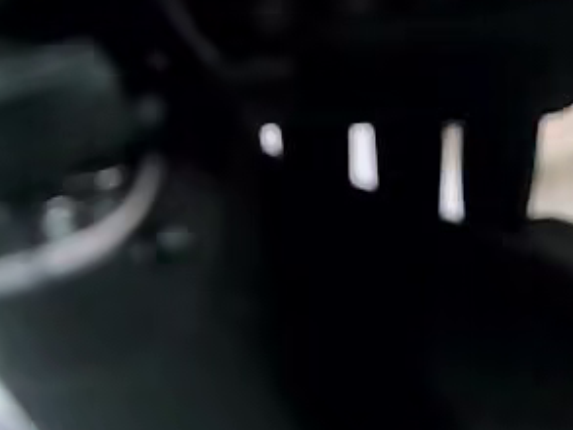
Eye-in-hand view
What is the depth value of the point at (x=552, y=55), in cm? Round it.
About 6 centimetres from the camera.
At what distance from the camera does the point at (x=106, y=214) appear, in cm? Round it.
About 7 centimetres from the camera.
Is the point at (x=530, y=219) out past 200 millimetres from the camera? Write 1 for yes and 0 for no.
0
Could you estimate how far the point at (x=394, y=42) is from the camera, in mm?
That's 63 millimetres.
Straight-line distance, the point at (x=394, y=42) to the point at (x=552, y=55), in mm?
I get 18 millimetres.
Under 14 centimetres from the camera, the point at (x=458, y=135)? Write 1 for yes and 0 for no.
1
